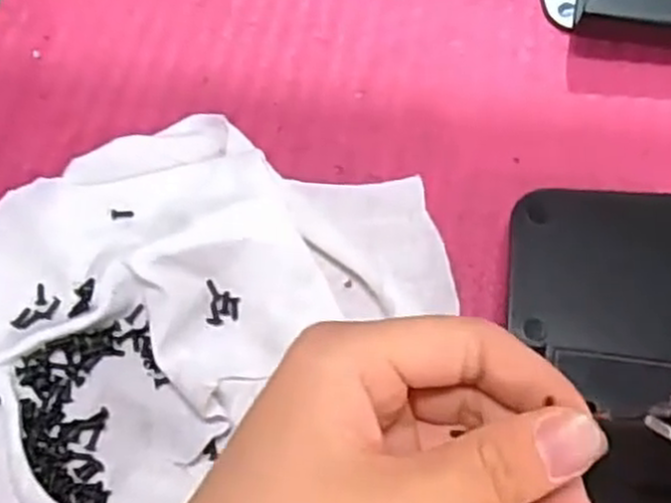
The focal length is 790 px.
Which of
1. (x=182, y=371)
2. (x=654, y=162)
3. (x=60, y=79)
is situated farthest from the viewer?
(x=60, y=79)

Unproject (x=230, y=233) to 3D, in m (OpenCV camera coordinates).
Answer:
(-0.038, -0.007, 0.290)

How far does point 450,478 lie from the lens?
19.1 cm

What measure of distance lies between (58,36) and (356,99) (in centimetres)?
13.4

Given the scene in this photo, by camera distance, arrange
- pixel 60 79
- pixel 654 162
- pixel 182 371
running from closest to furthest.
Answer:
1. pixel 182 371
2. pixel 654 162
3. pixel 60 79

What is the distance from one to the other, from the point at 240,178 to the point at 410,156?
0.223 ft

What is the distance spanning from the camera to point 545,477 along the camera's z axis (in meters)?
0.194

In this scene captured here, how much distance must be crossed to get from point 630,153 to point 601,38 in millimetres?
55

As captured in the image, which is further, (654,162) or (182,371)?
(654,162)

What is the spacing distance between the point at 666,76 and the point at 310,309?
17.6 cm

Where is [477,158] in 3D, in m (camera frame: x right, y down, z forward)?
(0.057, -0.037, 0.309)

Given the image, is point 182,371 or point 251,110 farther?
point 251,110

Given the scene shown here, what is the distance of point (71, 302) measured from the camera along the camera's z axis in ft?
0.966

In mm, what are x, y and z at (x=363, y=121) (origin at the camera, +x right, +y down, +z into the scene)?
(12, -54, 321)

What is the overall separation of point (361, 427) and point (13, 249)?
16.5 centimetres

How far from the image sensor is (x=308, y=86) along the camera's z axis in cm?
32.9

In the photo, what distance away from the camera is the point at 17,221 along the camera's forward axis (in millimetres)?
302

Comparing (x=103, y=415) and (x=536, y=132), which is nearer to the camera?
(x=103, y=415)

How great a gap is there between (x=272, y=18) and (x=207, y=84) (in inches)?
1.74

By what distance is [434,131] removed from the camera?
1.037ft

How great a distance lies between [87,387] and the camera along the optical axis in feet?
0.934

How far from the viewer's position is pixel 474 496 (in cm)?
19.2

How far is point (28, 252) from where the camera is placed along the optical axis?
0.299m
